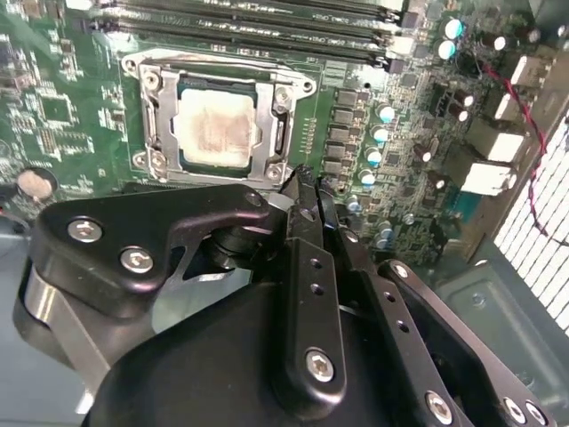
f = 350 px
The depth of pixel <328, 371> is 6 centimetres.
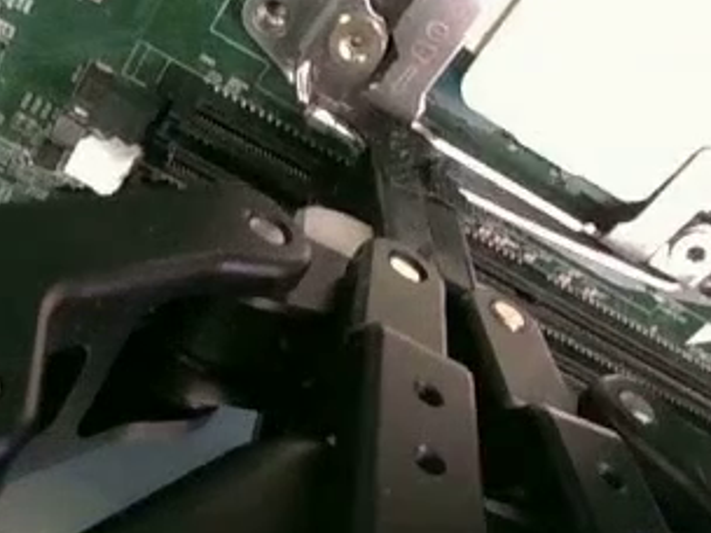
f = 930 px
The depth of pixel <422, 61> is 14 centimetres.
